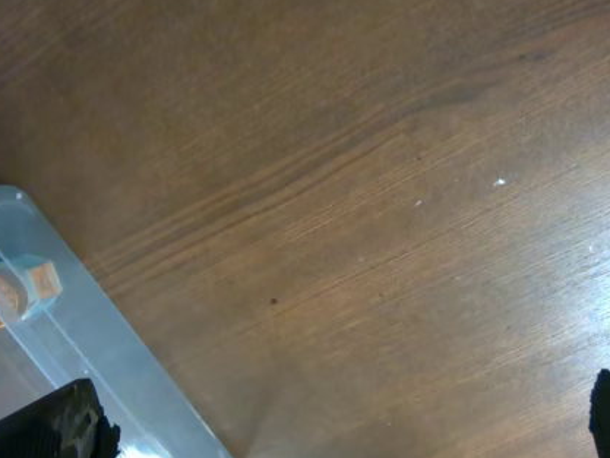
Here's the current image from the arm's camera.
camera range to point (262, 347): 36.6 cm
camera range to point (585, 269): 32.0 cm
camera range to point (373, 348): 35.3 cm
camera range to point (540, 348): 33.5 cm
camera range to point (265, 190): 34.3 cm
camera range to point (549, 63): 30.0 cm
